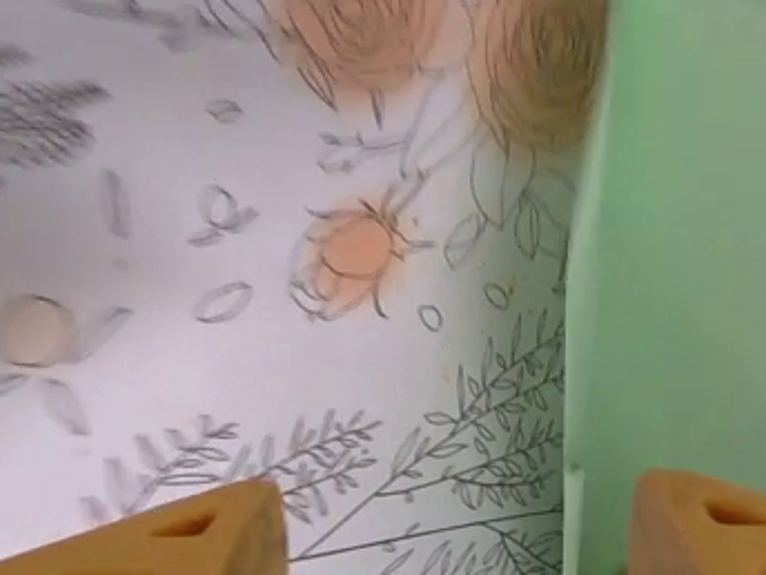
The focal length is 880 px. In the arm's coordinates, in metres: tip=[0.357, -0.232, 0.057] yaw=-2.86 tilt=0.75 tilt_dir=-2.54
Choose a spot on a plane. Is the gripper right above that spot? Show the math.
Plane: pixel (762, 215)
Spot straight below the gripper: (240, 377)
Gap right in the image ≈ 0.076 m
Gap up in the image ≈ 0.018 m
Image right, in the arm's axes = (cos(yaw), sin(yaw)) = (cos(-2.86), sin(-2.86)) = (-0.961, -0.278)
Image up, in the arm's axes = (-sin(yaw), cos(yaw)) = (0.278, -0.961)
Move = gap right × image right + gap up × image up = 0.076 × (-0.961, -0.278) + 0.018 × (0.278, -0.961) = (-0.068, -0.038) m
Target = tip + move = (0.357, -0.232) + (-0.068, -0.038) = (0.289, -0.270) m
Distance to move = √((-0.068)² + (-0.038)²) = 0.078 m
Lined up (within 0.02 m)? 0.078 ≥ 0.02, so no
